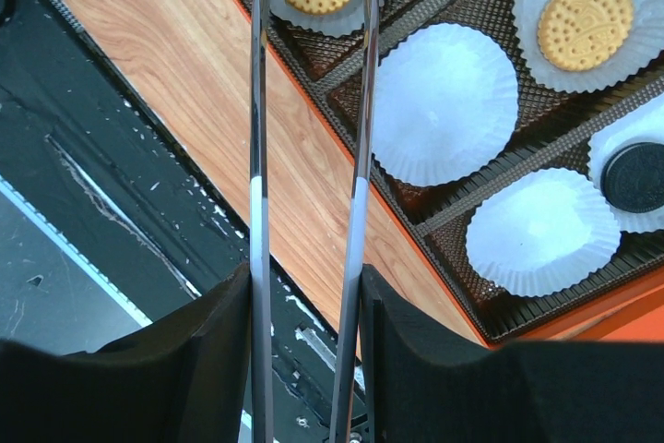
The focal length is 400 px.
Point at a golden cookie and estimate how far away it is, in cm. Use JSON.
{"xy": [584, 25], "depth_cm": 22.3}
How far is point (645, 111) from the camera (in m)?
0.248
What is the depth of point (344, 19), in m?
0.228
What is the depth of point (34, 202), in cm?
30.2
